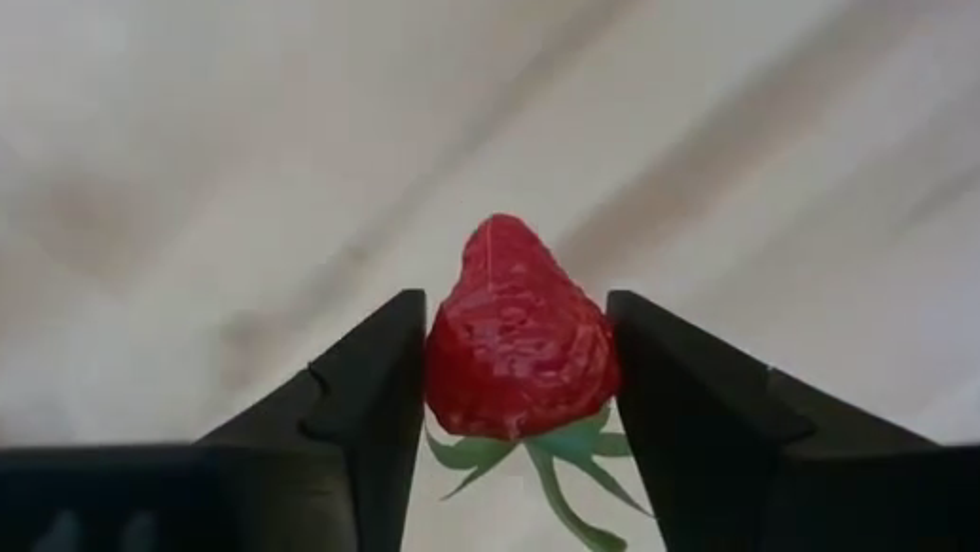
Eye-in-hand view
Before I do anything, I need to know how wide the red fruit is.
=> Approx. 3.0 centimeters.
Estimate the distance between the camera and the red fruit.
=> Approx. 8.7 centimeters.
